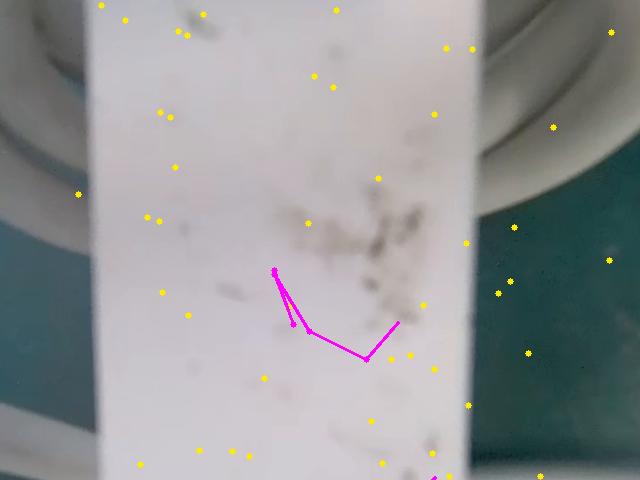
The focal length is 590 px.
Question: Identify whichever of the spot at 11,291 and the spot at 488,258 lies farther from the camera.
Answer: It's the spot at 11,291.

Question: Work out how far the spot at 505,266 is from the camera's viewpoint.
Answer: 3.4 inches or so.

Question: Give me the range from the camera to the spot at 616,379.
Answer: Roughly 3.2 inches.

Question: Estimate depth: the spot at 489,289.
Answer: Depth: 3.4 inches.

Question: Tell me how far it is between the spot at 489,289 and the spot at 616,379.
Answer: Around 0.8 inches.

